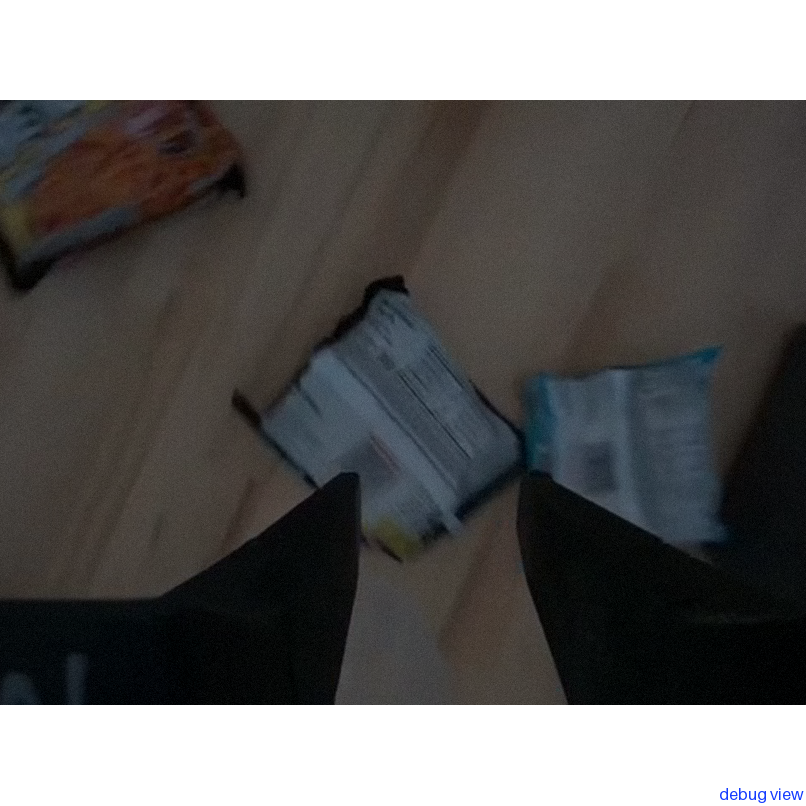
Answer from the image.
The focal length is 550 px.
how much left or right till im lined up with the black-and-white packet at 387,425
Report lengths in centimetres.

1.6 left

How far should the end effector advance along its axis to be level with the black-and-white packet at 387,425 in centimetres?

15.9

